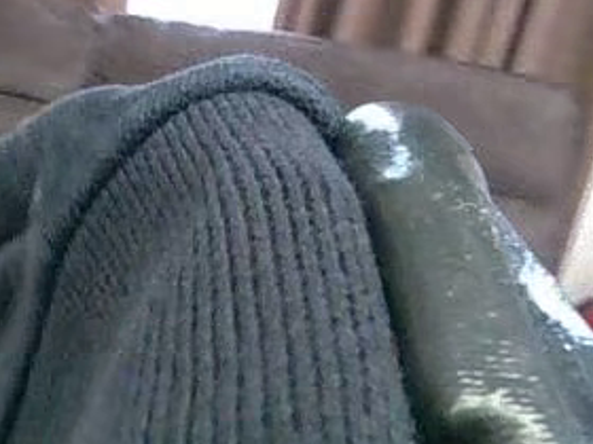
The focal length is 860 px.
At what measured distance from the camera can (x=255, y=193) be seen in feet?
0.22

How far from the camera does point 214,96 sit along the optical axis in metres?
0.08

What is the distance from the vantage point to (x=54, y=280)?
0.08m

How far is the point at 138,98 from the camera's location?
0.270 ft

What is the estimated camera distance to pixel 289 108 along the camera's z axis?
7.8 cm

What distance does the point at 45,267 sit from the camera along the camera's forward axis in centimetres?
8.0

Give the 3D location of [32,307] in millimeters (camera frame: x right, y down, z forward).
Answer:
(-25, 8, 80)

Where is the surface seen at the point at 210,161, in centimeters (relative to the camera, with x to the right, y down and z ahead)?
(-0.7, -0.5, 7.0)

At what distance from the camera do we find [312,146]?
7.1 cm

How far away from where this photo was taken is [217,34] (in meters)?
1.40

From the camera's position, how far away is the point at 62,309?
0.08 m
